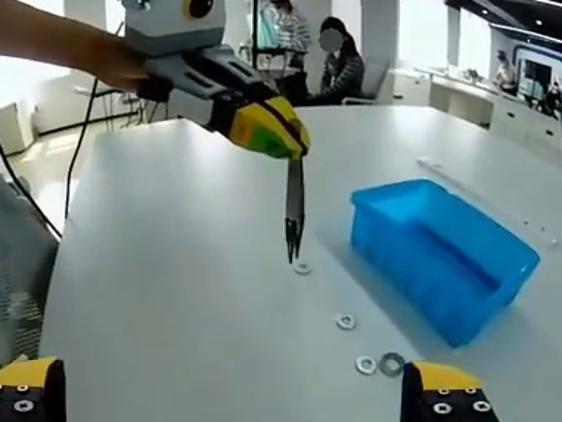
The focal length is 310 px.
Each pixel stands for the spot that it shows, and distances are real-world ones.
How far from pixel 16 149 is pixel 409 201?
4.34 metres

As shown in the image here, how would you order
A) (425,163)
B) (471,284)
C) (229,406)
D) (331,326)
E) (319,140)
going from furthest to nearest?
(319,140) > (425,163) > (471,284) > (331,326) > (229,406)

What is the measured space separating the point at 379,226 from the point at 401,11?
5.42 metres

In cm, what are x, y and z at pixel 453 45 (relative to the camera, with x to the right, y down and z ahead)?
(334.5, -308.5, 459.8)

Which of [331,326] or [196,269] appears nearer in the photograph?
[331,326]

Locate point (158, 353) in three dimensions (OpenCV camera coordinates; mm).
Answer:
(-81, 98, 185)

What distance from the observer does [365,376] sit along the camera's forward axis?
179 mm

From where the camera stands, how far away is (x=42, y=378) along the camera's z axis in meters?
0.07

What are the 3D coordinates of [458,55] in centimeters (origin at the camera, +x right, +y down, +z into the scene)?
(349.3, -295.8, 474.1)

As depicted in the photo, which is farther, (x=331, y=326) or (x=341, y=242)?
(x=341, y=242)

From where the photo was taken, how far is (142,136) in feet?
2.06

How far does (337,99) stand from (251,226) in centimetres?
206.1

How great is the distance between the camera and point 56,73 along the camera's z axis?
10.314 ft

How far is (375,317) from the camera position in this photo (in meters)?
0.23

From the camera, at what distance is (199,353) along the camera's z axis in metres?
0.19

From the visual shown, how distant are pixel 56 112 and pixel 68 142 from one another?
82.3cm

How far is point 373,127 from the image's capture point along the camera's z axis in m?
0.72

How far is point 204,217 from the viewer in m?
0.34

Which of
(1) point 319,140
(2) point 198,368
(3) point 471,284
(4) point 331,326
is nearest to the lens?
(2) point 198,368

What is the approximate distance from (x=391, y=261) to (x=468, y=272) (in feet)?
0.32

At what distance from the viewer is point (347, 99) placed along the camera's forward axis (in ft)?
6.97

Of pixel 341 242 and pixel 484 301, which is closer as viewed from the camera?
pixel 484 301

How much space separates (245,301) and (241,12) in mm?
4535
